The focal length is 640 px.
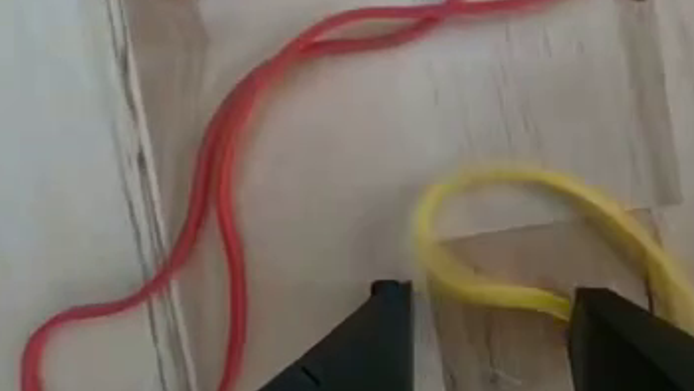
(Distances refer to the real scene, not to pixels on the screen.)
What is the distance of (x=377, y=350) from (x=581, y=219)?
1.79 inches

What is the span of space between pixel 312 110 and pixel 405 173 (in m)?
0.019

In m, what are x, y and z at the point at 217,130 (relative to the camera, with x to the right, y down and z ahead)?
(-0.021, -0.011, 0.113)

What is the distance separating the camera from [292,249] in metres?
0.114

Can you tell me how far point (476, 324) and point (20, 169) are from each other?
0.274 feet

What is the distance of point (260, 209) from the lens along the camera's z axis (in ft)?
0.373

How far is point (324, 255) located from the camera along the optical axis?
0.113 meters

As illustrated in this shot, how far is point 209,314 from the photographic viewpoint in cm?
11.7

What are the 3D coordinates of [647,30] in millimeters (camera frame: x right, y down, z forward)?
(50, -27, 100)

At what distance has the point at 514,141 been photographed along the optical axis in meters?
0.106

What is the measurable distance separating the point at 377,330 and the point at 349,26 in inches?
2.06

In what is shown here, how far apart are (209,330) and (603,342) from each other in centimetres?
6.8

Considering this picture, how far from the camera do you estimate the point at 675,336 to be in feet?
0.251

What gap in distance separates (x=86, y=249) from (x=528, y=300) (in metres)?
0.077

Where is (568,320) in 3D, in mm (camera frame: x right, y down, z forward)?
(37, 21, 102)

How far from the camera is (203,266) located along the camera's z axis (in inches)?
4.54

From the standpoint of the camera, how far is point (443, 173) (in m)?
0.109

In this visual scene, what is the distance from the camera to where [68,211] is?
0.391 feet
